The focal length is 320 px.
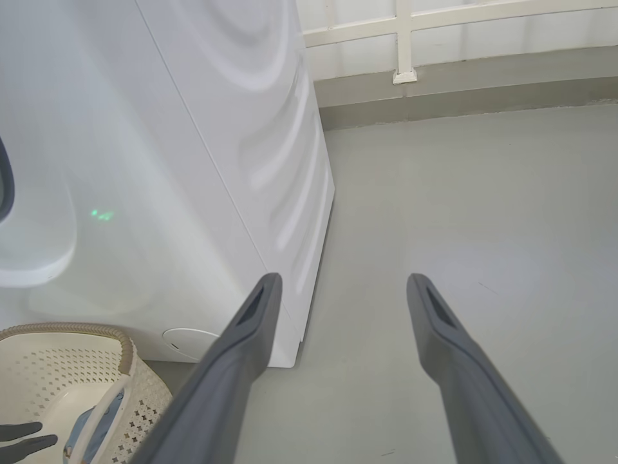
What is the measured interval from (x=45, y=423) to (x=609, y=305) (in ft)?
2.728

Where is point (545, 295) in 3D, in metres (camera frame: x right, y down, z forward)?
(0.337, 0.091, 0.418)

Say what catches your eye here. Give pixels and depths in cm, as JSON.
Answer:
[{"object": "white railing", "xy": [401, 39], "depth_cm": 84.7}]

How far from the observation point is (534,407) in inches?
12.71

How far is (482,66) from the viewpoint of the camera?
913 mm

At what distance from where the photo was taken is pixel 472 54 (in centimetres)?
94.1

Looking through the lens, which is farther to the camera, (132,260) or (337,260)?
(337,260)

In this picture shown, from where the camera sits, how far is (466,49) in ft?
3.064

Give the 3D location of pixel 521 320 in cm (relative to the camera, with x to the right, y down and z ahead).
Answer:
(28.8, 12.0, 40.1)

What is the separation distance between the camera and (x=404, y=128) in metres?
0.904

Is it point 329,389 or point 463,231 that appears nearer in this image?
point 329,389

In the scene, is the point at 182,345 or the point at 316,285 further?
the point at 316,285

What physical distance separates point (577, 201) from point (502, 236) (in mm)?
174

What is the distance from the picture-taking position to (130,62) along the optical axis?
0.655 feet

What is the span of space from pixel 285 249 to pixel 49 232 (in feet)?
0.815

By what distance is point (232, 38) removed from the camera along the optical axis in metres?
0.307

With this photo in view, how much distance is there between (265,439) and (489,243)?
448mm

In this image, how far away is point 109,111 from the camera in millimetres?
200
